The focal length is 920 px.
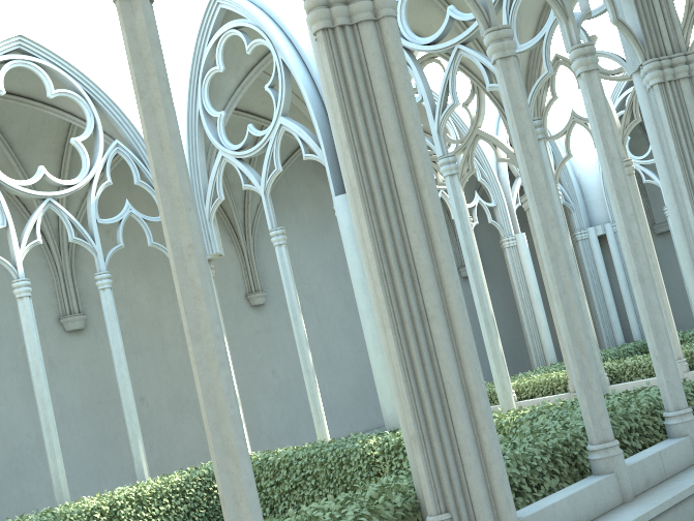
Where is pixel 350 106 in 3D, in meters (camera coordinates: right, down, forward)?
(0.02, -0.94, 5.66)

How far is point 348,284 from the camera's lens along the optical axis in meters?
23.4

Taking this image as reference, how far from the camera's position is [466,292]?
26.8m

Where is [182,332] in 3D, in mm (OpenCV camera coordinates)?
(-3498, 1532, 19632)

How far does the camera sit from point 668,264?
89.7ft

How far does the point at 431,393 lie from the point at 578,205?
63.8 feet

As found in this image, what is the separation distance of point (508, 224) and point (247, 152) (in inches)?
371

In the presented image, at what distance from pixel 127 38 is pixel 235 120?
15403mm

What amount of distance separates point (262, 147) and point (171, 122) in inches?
352

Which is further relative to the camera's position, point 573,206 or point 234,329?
point 573,206

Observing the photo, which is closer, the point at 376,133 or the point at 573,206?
the point at 376,133

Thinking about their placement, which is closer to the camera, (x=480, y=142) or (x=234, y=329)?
(x=234, y=329)

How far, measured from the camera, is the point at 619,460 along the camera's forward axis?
6.64 m

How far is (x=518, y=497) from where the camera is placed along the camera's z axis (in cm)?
644

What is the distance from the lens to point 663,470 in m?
7.10

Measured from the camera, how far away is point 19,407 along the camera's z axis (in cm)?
1681

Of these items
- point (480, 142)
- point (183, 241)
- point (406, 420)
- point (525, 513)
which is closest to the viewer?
point (183, 241)

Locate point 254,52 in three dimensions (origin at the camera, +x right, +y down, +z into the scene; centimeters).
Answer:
(-151, -343, 1521)

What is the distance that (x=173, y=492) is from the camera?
498 inches

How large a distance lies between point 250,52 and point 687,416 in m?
8.59

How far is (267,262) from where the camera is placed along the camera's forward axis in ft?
71.4

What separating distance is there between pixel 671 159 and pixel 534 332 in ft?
41.1

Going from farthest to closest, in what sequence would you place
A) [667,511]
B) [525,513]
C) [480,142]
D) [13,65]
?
1. [480,142]
2. [13,65]
3. [667,511]
4. [525,513]
